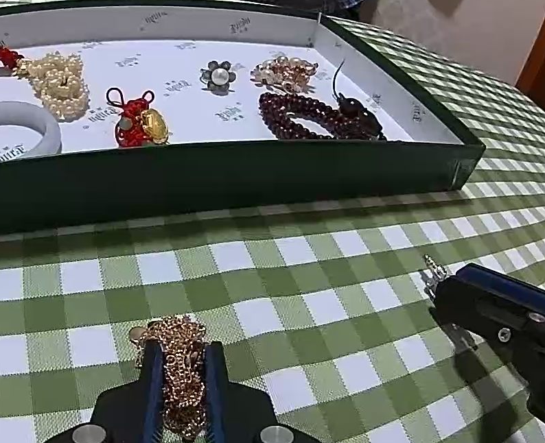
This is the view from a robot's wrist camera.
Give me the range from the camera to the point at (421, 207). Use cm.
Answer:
22.5
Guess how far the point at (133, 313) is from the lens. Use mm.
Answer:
131
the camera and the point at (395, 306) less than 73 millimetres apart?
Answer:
No.
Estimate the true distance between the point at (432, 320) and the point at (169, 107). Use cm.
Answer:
17.5
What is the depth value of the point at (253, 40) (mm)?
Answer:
341
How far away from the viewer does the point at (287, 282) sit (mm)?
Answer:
160
